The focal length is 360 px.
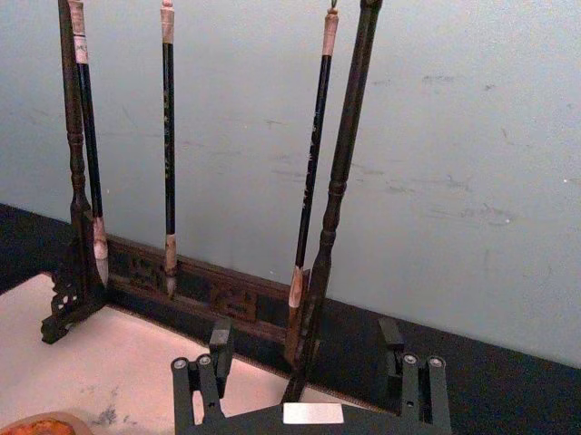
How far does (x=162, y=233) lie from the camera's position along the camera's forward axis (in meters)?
0.550

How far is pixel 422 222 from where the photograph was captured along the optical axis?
0.410m

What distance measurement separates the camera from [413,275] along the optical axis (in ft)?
1.428

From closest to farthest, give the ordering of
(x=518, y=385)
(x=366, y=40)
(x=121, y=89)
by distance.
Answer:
(x=366, y=40) → (x=518, y=385) → (x=121, y=89)

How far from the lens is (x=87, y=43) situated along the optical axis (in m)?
0.482

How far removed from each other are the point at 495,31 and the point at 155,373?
0.453 meters

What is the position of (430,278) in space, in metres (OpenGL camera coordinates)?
(0.171, -0.073, -0.429)

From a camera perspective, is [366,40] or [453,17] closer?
[366,40]

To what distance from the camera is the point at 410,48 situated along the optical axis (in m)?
0.355

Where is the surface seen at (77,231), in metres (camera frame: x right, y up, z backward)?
(-0.212, -0.014, -0.356)

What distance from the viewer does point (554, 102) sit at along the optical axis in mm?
330

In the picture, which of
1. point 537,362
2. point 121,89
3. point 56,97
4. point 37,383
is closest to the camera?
point 37,383

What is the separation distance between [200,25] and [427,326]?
45.4 centimetres

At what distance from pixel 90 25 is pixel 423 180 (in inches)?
18.60

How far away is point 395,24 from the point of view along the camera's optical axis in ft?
1.154

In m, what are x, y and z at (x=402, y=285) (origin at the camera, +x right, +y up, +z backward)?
(0.142, -0.085, -0.444)

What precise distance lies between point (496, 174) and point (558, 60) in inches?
4.41

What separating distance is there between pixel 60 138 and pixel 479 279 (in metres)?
0.631

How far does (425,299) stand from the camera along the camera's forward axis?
440mm

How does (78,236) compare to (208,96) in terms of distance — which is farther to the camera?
(208,96)

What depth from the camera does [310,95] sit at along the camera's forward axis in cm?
40.4

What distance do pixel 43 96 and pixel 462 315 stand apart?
67.0 cm

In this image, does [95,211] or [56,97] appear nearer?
[95,211]
